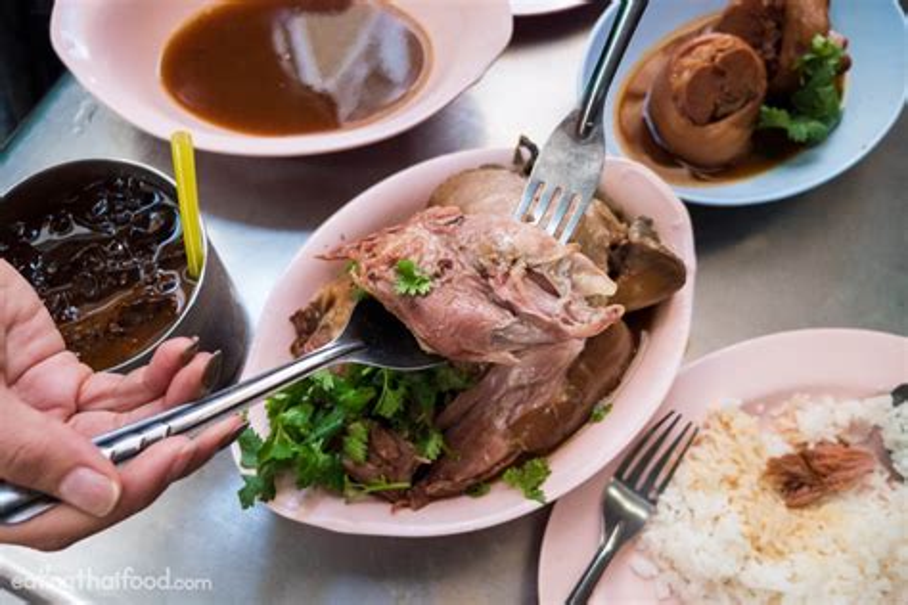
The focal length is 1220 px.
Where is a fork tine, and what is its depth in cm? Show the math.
Location: (661, 464)
Opposite edges: (642, 494), (688, 424)
Size in the image = √((688 - 642)² + (494 - 424)²) = 84 px
Real size ≈ 4.2 cm
Distance from the camera = focal length · real size / size in the image = 1220 · 4.2 / 84 = 61.0 cm
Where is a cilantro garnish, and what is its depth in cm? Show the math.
Location: (343, 425)
Opposite edges: (244, 466), (470, 378)
Size in the image = √((470 - 244)² + (466 - 378)²) = 243 px
Real size ≈ 11.8 cm
Distance from the camera = focal length · real size / size in the image = 1220 · 11.8 / 243 = 59.2 cm
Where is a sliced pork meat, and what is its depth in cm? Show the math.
Location: (483, 284)
Opposite edges: (334, 257), (621, 311)
Size in the image = √((621 - 334)² + (311 - 257)²) = 292 px
Real size ≈ 13.1 cm
Distance from the camera = focal length · real size / size in the image = 1220 · 13.1 / 292 = 54.7 cm
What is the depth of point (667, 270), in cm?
61.2
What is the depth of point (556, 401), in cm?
60.0
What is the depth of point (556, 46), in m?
0.83
